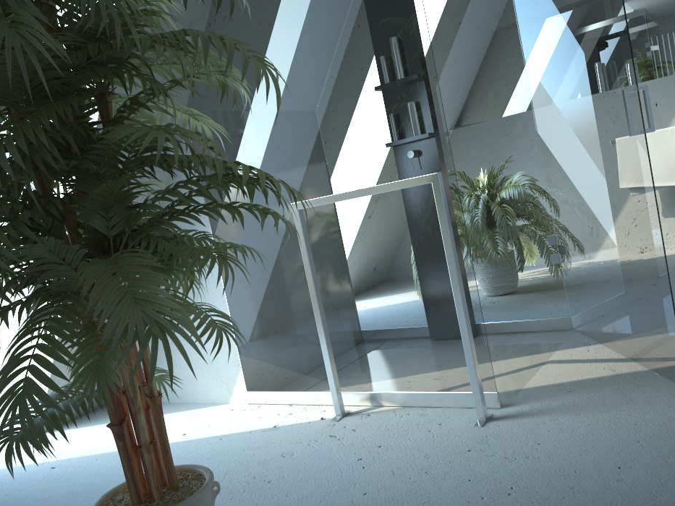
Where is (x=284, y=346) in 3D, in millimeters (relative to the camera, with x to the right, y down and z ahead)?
(-229, 406, 2789)

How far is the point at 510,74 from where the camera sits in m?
3.03

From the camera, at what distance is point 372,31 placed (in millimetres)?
2282

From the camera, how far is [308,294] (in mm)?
2664

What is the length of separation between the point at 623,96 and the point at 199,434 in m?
2.05

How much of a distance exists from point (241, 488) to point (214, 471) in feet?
0.73

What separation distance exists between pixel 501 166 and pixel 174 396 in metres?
2.00

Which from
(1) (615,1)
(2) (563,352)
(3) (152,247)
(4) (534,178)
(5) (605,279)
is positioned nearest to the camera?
(3) (152,247)

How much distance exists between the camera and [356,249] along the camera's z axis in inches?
98.0

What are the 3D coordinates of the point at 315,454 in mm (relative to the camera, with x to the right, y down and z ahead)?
(-74, 692, 2209)

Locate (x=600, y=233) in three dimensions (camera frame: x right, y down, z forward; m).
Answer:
(1.04, -0.08, 2.52)

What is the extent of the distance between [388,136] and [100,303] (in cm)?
148

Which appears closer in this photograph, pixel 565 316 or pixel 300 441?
pixel 300 441

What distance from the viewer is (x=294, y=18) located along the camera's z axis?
2.45m

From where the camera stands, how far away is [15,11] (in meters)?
1.06

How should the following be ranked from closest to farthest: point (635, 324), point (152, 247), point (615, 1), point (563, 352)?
1. point (152, 247)
2. point (615, 1)
3. point (635, 324)
4. point (563, 352)

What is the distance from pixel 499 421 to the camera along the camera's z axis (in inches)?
85.0

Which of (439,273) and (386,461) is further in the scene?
(439,273)

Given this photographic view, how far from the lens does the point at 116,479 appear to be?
2.37 meters

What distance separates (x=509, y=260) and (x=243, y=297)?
1.33m

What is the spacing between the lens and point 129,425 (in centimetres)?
151

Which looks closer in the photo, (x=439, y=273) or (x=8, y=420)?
(x=8, y=420)

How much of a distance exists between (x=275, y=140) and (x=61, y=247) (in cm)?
144
